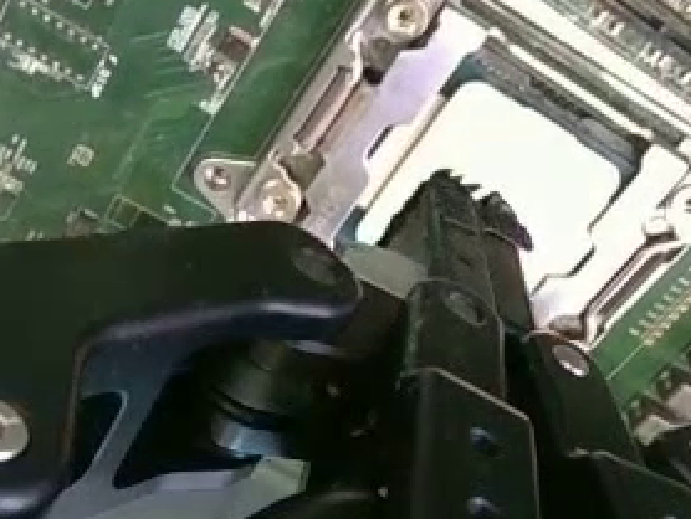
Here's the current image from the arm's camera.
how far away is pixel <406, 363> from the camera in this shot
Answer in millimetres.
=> The camera is 106 mm from pixel <406, 363>.
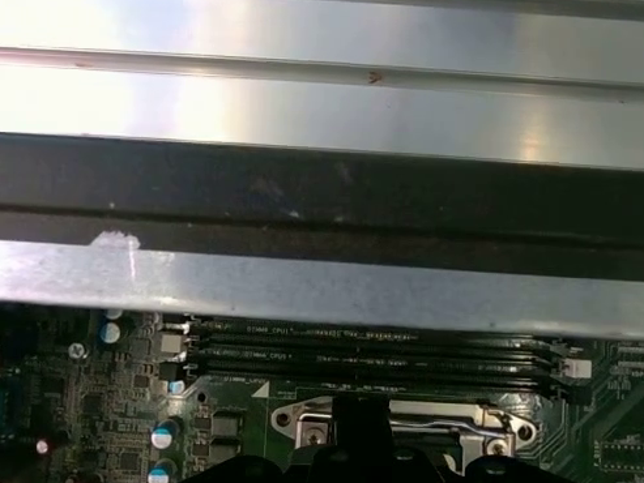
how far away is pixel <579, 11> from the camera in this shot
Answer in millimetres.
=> The camera is 238 mm from pixel <579, 11>.
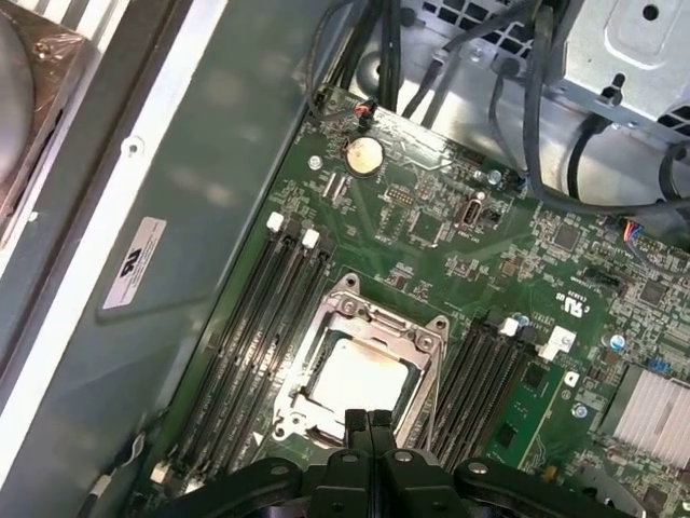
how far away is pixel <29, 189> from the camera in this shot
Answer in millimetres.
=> The camera is 266 mm from pixel <29, 189>.
